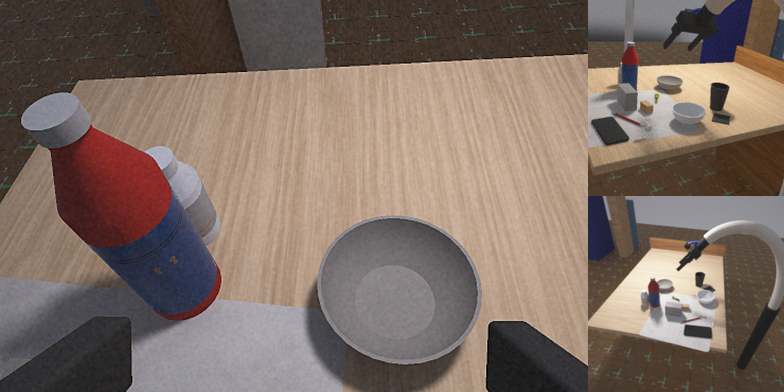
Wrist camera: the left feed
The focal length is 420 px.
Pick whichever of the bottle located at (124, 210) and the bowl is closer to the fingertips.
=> The bottle
